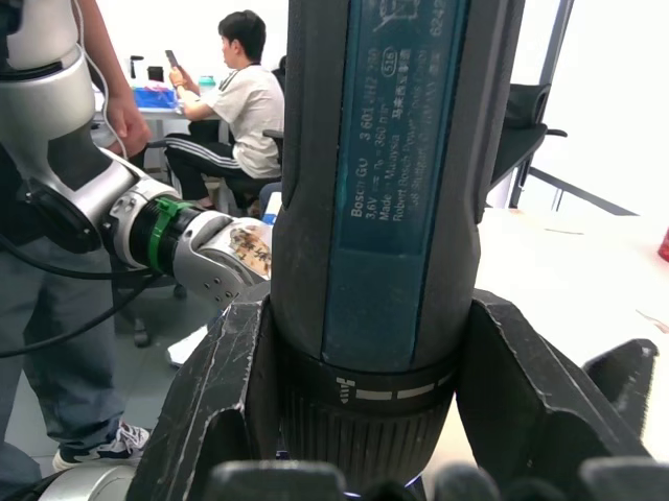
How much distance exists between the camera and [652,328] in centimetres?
38.8

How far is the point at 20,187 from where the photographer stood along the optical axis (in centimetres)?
29.1

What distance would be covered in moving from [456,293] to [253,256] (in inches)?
7.82

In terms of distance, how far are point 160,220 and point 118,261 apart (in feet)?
0.200

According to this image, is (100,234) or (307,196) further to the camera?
(100,234)

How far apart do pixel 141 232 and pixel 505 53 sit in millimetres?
270

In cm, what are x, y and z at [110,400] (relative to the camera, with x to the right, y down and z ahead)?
(-50.4, 34.2, 90.9)

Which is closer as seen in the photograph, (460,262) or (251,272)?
(460,262)

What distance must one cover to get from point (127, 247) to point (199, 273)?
60 millimetres

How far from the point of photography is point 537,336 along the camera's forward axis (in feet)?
0.226

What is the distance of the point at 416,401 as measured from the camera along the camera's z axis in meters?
0.075

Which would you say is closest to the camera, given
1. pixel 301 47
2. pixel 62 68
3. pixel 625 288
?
pixel 301 47

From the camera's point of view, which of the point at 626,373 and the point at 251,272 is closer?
the point at 626,373

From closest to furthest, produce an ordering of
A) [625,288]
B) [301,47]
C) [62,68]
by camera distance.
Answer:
[301,47] → [62,68] → [625,288]

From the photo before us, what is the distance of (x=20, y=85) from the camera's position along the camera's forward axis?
23.2cm

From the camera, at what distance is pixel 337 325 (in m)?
0.068

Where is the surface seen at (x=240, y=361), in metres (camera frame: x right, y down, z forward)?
(-0.015, 0.018, 0.063)

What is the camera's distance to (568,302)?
1.383 ft

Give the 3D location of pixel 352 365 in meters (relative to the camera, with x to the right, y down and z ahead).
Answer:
(0.003, 0.020, 0.070)

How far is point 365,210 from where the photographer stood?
0.062 metres

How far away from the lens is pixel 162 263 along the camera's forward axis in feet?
0.909

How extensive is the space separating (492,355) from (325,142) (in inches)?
1.76
